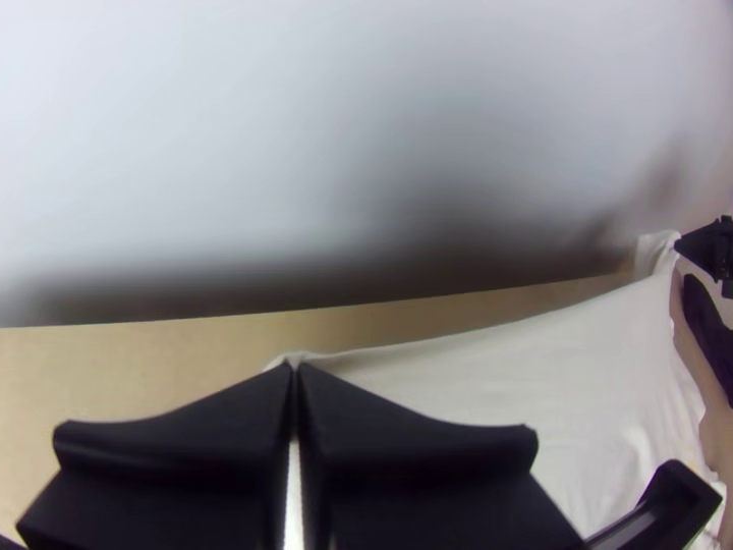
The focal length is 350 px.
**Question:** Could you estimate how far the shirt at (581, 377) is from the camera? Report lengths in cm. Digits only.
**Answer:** 28.6

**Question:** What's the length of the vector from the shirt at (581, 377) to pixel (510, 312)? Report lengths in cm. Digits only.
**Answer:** 10.2

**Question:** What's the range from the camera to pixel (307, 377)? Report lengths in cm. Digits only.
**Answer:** 8.4

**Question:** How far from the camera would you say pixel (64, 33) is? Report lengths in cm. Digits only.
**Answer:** 12.3

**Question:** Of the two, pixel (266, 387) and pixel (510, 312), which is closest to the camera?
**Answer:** pixel (266, 387)

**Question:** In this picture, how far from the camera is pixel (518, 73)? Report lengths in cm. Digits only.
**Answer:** 26.6

